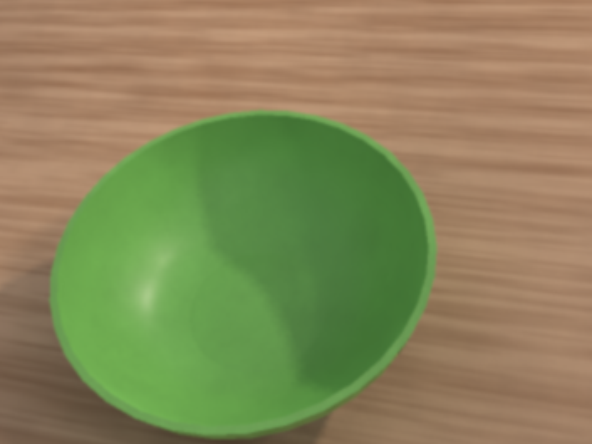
Question: Tell me whether point column 579, row 351 is closer to the camera than point column 158, row 121.
1. No 2. Yes
Answer: 2

Question: Tell me the distance from the viewpoint to point column 285, row 278.
1. 13.3 in 2. 5.6 in 3. 8.7 in
Answer: 1

Question: Camera distance of the bowl at pixel column 244, row 273?
1. 9.0 in 2. 4.0 in 3. 13.5 in 4. 6.0 in
Answer: 3

Question: Between point column 555, row 168 and point column 391, row 406, which is nearer the lens?
1. point column 391, row 406 2. point column 555, row 168
Answer: 1

Question: Tell me the distance between the bowl at pixel column 244, row 273 and point column 285, row 278. Measure in inches.
Answer: 0.8 in

Question: quick q: point column 413, row 163 under 26 in from the cam?
1. Yes 2. No
Answer: 1

Question: Please report the distance between the lens and point column 173, row 409.
1. 24.2 in 2. 11.2 in
Answer: 2

Question: Estimate the real-world distance between point column 158, row 121 and point column 391, row 406.
1. 16.5 in 2. 8.2 in 3. 33.4 in
Answer: 2

